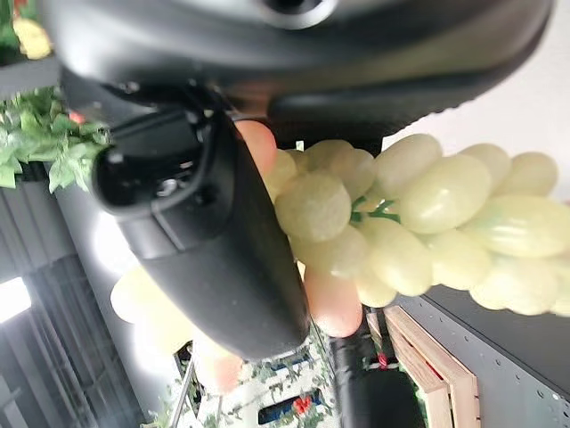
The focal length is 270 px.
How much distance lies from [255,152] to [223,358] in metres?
0.069

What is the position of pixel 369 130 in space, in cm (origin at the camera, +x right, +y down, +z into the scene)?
(2.6, -2.7, 8.1)

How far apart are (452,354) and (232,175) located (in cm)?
90.7

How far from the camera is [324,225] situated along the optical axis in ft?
0.251

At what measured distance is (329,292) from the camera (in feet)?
0.289

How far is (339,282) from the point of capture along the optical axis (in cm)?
8.7

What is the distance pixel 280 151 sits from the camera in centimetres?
9.7

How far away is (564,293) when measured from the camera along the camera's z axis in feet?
0.288

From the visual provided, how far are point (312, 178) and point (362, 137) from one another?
0.032 meters

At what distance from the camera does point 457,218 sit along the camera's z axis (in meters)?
0.088

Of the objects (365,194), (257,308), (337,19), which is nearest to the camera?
(337,19)

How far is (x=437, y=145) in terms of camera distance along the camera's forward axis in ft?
0.316

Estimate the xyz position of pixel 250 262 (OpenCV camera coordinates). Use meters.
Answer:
(-0.008, 0.010, 0.062)

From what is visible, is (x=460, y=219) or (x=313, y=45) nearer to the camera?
(x=313, y=45)

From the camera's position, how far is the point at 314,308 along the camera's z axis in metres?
0.090

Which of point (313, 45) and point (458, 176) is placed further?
point (458, 176)

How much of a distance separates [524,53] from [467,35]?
18 mm
